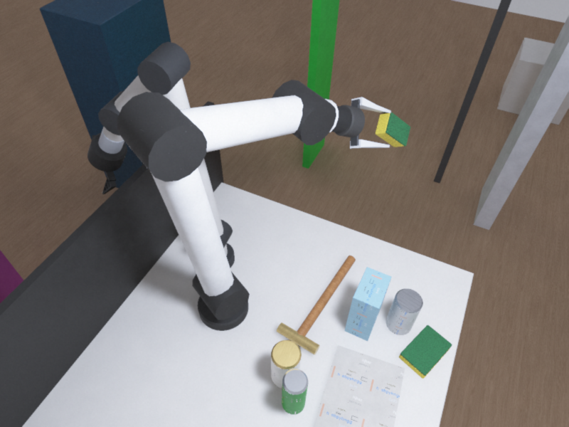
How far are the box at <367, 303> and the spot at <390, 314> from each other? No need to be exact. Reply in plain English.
The distance is about 137 mm.
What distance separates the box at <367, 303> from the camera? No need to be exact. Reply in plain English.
986 mm or so.
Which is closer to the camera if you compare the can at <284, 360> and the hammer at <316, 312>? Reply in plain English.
The can is nearer.
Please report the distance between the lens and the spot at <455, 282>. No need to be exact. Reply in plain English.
Maybe 1219 mm.
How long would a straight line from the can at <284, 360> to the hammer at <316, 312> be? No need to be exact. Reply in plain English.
~212 mm
